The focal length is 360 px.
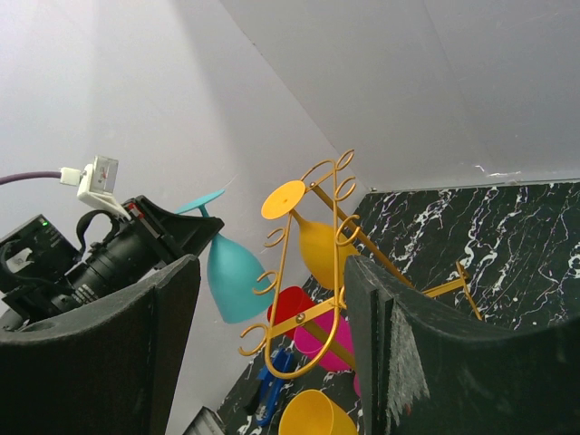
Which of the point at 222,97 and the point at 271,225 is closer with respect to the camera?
the point at 222,97

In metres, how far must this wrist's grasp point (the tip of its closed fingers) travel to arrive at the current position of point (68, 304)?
0.30

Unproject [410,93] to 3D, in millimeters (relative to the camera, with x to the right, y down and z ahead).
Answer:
(250, -264, 736)

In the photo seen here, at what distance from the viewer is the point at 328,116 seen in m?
0.94

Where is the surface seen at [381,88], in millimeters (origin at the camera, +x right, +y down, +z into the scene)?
(196, -288, 771)

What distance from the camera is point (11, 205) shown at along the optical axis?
2.110 feet

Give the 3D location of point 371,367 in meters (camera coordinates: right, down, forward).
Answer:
(0.024, 0.043, 0.105)

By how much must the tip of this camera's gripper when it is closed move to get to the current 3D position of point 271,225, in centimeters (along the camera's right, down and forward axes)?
(-4.2, -0.6, 77.5)

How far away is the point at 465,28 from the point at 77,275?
665 millimetres

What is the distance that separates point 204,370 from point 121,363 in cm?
85.0

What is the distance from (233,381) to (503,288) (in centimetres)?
63.4

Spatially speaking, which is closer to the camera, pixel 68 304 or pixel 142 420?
pixel 142 420

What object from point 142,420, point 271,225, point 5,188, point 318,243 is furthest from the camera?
point 271,225

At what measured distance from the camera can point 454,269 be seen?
65.8 cm

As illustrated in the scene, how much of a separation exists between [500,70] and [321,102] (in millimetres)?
424

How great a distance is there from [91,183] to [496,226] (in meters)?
0.67

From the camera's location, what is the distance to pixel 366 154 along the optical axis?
0.96 metres

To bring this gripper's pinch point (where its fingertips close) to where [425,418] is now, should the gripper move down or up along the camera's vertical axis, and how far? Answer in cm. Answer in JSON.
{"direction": "down", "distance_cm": 2.4}

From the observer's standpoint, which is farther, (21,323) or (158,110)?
(158,110)

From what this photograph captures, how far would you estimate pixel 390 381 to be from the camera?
88 mm

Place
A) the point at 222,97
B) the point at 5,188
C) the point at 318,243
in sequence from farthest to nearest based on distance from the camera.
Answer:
1. the point at 222,97
2. the point at 5,188
3. the point at 318,243

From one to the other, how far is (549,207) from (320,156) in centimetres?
55.6

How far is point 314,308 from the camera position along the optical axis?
304 mm

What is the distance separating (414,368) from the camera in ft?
0.24

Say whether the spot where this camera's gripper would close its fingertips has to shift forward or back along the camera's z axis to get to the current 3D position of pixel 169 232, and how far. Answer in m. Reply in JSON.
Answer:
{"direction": "forward", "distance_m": 0.262}

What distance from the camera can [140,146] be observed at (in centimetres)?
75.4

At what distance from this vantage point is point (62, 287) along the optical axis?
0.35 meters
